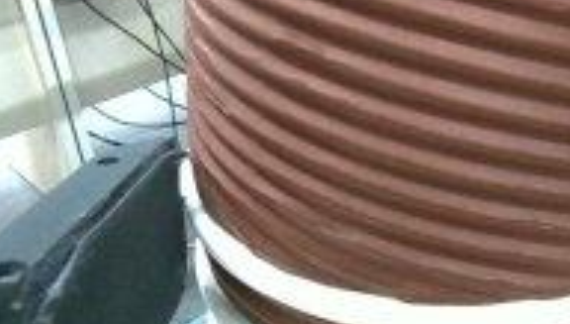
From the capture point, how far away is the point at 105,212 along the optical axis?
0.269ft

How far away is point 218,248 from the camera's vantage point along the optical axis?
0.243 feet

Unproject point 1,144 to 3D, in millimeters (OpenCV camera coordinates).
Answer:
(-804, -58, 2047)

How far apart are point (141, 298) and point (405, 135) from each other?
0.049 meters

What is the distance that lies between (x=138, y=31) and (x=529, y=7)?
1.563m

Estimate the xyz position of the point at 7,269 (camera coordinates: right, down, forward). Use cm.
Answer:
(-2.8, 1.1, 7.3)

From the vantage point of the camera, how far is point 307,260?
0.213ft

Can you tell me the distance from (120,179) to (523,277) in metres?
0.052

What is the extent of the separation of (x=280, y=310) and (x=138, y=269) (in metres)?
0.026

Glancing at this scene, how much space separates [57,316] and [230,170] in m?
0.023

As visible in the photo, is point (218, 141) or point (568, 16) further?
point (218, 141)

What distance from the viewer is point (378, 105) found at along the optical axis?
0.055m

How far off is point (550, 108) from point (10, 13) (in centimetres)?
148.4

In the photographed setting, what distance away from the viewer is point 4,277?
0.226 feet

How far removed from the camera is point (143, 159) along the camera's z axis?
92 mm

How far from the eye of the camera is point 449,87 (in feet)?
0.173

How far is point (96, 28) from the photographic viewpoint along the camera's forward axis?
1499mm

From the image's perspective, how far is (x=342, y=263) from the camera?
0.063 metres

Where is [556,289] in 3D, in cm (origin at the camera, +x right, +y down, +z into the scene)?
(2.6, 1.2, 5.9)
